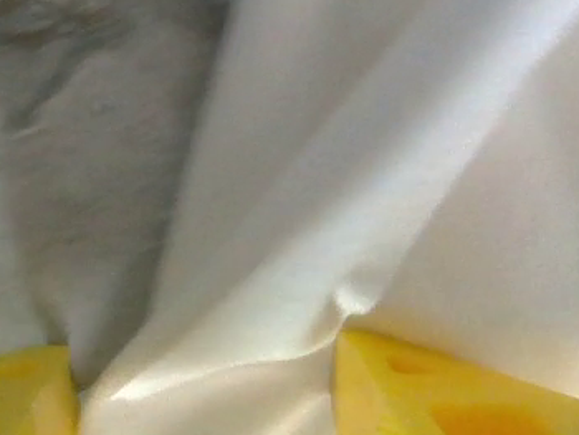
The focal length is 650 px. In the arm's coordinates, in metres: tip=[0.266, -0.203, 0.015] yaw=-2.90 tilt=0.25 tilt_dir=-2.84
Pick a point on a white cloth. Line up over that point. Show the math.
White cloth: at (457, 154)
Going straight down, the gripper lands at: (207, 367)
Error right in the picture ≈ 0.024 m
Error up in the picture ≈ 0.038 m
Picture right, in the arm's axes = (cos(yaw), sin(yaw)) = (cos(-2.90), sin(-2.90)) = (-0.971, -0.239)
Picture up, in the arm's axes = (-sin(yaw), cos(yaw)) = (0.239, -0.971)
Move = error right · picture right + error up · picture up = 0.024 · (-0.971, -0.239) + 0.038 · (0.239, -0.971) = (-0.014, -0.043) m
Target = tip + move = (0.266, -0.203) + (-0.014, -0.043) = (0.252, -0.246) m
Distance to move = √((-0.014)² + (-0.043)²) = 0.045 m
Lined up before moving (within 0.02 m)? 0.045 ≥ 0.02, so no
